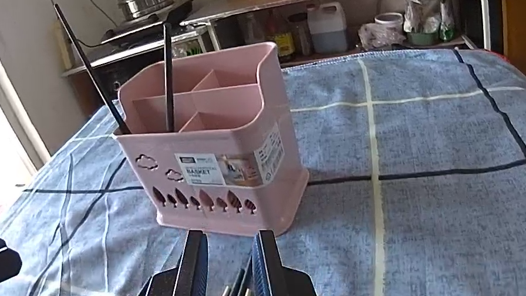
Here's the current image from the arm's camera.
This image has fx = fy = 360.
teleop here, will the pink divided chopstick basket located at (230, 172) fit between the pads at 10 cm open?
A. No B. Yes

A

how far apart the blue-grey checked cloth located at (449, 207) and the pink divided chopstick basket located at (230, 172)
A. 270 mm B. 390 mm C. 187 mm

C

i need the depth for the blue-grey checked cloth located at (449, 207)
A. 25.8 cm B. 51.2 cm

A

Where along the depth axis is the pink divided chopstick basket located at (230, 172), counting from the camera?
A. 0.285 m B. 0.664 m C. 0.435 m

A

